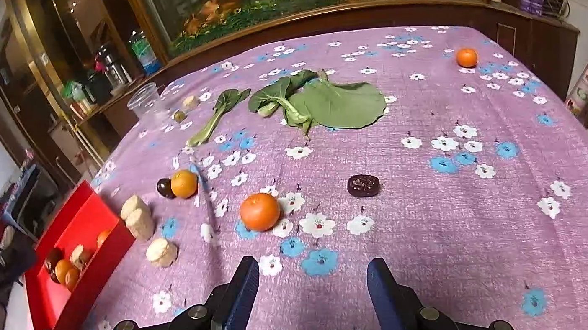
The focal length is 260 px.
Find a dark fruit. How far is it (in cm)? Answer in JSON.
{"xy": [165, 188], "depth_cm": 27.3}
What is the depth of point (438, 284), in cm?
15.1
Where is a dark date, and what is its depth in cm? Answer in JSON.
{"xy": [362, 185], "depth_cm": 20.6}
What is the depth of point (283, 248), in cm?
20.2
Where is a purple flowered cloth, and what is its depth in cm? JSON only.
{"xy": [462, 242], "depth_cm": 16.4}
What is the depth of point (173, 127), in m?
0.430
